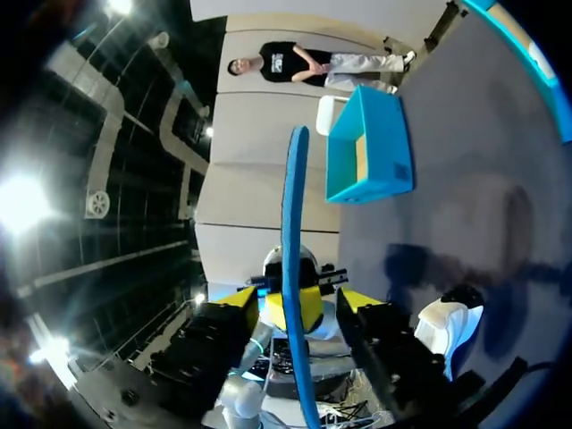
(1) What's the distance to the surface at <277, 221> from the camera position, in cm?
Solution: Approx. 171.8 cm
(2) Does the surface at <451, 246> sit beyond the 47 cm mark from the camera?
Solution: No
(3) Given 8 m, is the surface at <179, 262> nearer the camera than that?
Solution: Yes
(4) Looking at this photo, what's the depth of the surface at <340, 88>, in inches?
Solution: Approx. 58.0 in
